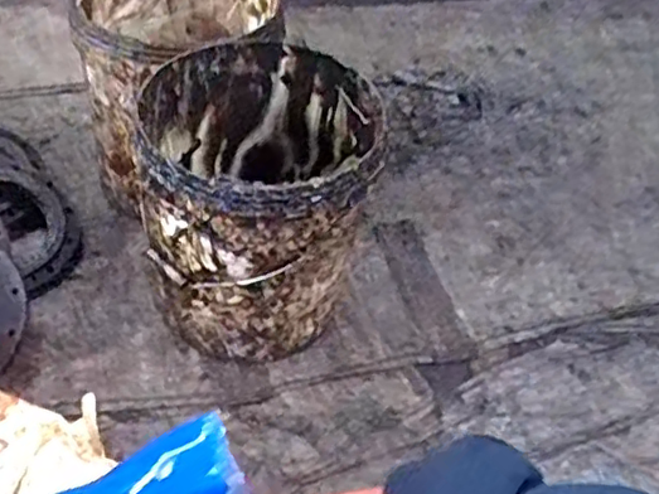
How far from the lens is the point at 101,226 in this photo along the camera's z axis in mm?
1123

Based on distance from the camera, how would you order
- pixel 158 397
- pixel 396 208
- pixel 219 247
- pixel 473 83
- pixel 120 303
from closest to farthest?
pixel 219 247, pixel 158 397, pixel 120 303, pixel 396 208, pixel 473 83

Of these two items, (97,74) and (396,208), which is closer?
(97,74)

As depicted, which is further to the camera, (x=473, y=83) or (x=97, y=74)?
(x=473, y=83)

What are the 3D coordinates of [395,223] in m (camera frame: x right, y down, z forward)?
(0.100, -0.036, 1.167)

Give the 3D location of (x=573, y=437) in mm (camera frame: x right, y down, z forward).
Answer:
(306, 239, 967)

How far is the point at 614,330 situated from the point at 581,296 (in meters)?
0.063

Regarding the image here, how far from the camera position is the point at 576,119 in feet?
4.486

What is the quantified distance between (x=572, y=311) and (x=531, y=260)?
0.334 feet

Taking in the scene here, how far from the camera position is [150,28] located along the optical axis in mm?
1224

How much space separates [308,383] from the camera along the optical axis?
0.987 meters

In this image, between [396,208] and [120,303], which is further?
[396,208]

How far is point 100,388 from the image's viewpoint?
0.951 m

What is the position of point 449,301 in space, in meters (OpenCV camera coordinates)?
(0.168, 0.077, 1.076)

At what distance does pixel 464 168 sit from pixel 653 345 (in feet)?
1.303

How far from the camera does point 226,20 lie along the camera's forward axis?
1.229 m

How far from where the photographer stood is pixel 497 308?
1.083 metres

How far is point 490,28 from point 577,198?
0.504m

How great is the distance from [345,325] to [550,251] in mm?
342

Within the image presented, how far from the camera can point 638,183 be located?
49.29 inches

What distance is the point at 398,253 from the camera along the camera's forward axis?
1.132 metres

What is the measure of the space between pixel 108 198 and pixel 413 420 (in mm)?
584

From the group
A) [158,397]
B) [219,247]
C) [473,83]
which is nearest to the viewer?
[219,247]
